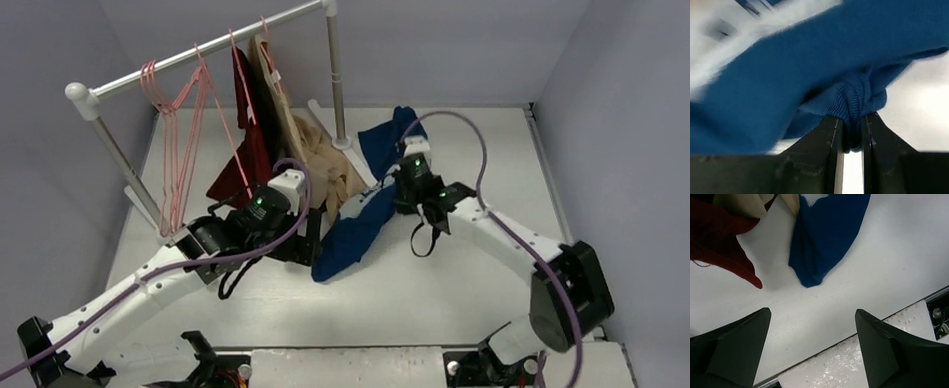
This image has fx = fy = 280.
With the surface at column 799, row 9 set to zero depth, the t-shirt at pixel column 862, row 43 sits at -2.6 inches.
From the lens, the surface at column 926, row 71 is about 10.0 inches away.
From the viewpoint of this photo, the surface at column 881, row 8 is 7.2 inches away.
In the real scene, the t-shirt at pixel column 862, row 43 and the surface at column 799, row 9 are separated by 3.5 inches, point to point.
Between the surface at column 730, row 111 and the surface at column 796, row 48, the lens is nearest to the surface at column 796, row 48.
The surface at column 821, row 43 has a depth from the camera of 7.3 inches.
